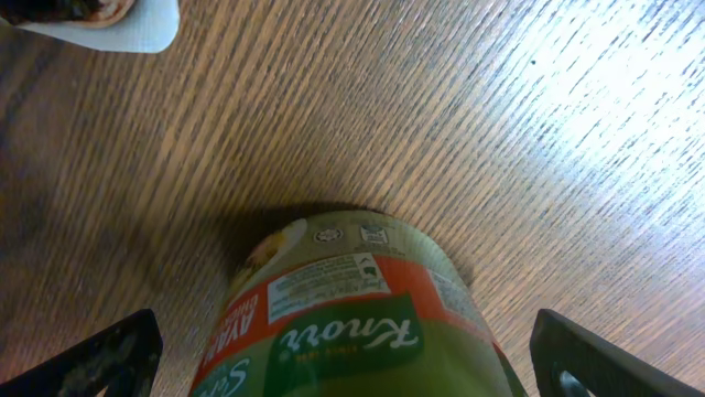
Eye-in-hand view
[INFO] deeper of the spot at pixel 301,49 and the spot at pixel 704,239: the spot at pixel 704,239
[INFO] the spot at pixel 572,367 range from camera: 7.8 centimetres
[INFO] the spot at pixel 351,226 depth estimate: 8.3 centimetres
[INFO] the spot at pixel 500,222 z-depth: 10.1 centimetres
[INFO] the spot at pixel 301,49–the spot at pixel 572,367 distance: 9.2 centimetres
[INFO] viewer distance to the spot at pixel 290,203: 9.4 centimetres
